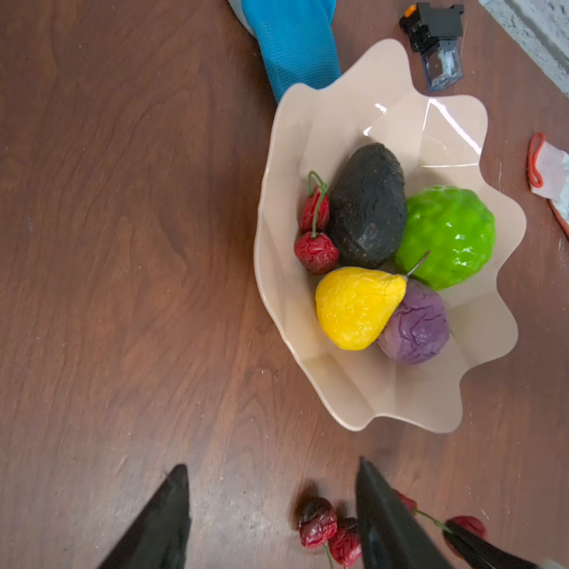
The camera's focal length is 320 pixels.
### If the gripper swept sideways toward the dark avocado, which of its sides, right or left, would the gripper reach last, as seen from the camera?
Right.

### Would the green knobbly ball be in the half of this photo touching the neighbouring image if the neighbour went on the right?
Yes.

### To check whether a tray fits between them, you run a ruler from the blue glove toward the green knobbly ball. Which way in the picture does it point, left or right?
Right.

